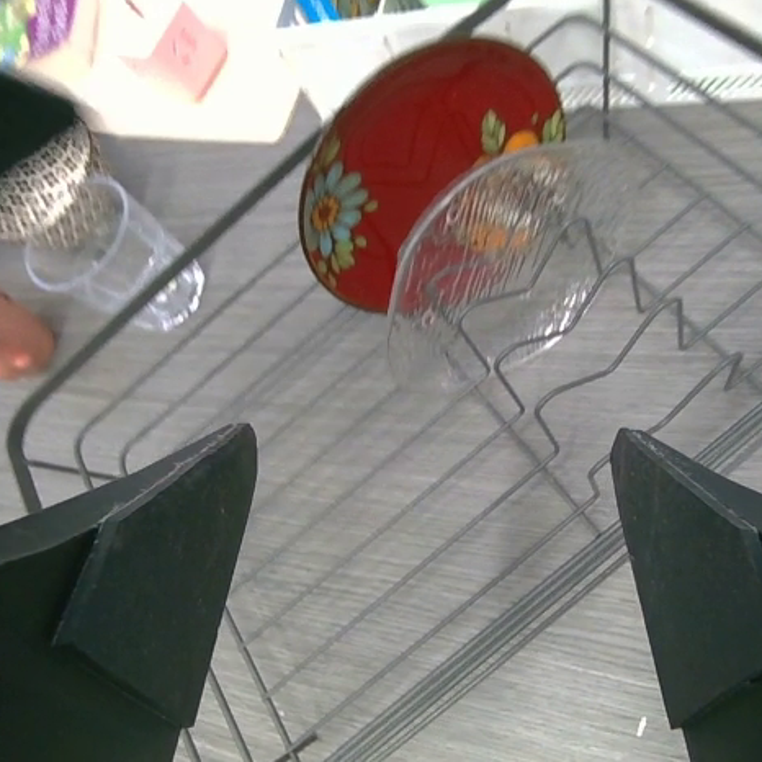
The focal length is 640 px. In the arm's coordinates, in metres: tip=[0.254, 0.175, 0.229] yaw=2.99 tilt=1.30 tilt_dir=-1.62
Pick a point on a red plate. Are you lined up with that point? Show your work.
Red plate: pixel (391, 157)
Going straight down, the gripper lands at: (574, 554)
Error right in the picture ≈ -0.059 m
Error up in the picture ≈ 0.180 m
Picture right, in the arm's axes = (cos(yaw), sin(yaw)) = (cos(2.99), sin(2.99)) = (-0.989, 0.151)
Picture up, in the arm's axes = (-sin(yaw), cos(yaw)) = (-0.151, -0.989)
Move = error right × picture right + error up × picture up = -0.059 × (-0.989, 0.151) + 0.180 × (-0.151, -0.989) = (0.031, -0.187) m
New position = tip + move = (0.254, 0.175) + (0.031, -0.187) = (0.285, -0.012) m
Distance to move = √(0.031² + (-0.187)²) = 0.190 m
Lined up (within 0.02 m)? 0.190 ≥ 0.02, so no
